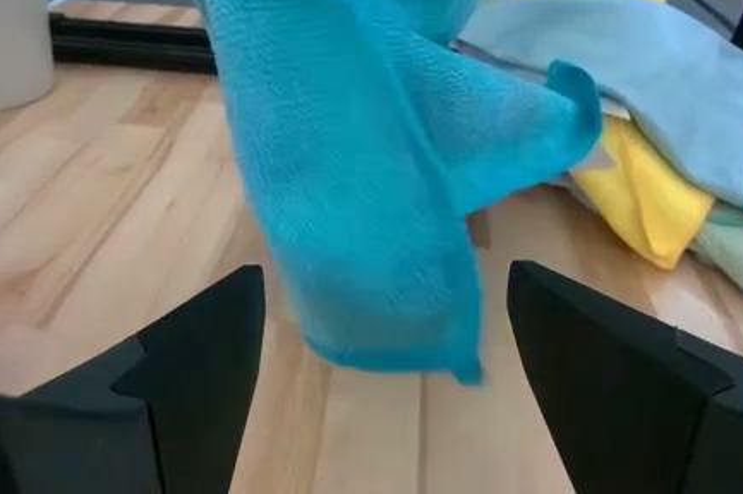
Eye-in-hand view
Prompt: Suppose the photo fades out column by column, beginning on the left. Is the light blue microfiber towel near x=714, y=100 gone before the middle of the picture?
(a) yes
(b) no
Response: (b)

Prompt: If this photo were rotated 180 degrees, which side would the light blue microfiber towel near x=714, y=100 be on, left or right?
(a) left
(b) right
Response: (a)

